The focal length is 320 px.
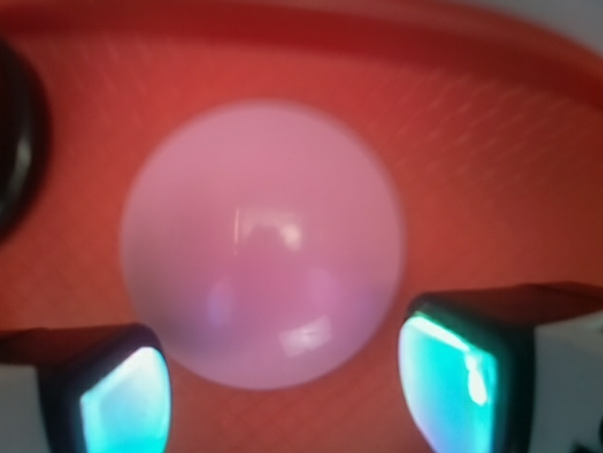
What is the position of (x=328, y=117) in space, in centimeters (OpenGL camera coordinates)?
(1.0, 3.9, -11.4)

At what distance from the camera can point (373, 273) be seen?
0.11 meters

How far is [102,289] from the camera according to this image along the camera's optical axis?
0.350 feet

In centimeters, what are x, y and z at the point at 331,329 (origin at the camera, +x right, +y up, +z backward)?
(1.1, -3.6, -11.1)

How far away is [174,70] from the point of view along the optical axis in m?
0.11

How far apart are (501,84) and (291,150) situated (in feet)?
0.29

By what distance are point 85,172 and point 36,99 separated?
3.4cm

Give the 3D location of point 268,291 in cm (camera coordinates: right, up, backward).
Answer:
(-1.1, -2.2, -10.8)

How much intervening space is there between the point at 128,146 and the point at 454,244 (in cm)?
12.4

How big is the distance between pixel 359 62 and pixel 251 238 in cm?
7.5

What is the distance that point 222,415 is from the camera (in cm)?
11.0

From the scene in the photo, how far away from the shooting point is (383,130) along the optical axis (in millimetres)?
116

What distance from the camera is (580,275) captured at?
0.407ft

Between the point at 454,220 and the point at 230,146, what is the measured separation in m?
0.09

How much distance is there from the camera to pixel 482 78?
4.70 inches

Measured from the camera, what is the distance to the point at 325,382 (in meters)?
0.11

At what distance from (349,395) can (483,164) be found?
0.327 feet

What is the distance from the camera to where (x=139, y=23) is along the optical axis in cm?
10.5
